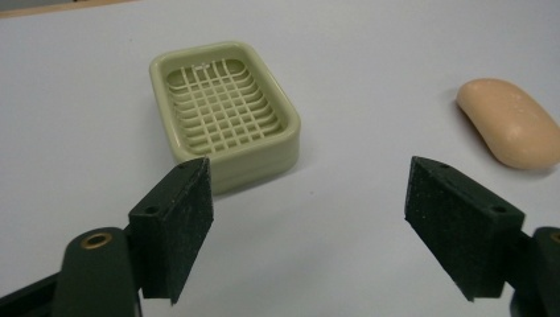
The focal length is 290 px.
Question: Would the peach soap bar be right of centre in a horizontally flipped copy of this image?
(A) yes (B) no
Answer: (B) no

Question: If the peach soap bar is the target, which direction of camera turn would correct the aim, right or left?
(A) right (B) left
Answer: (A) right

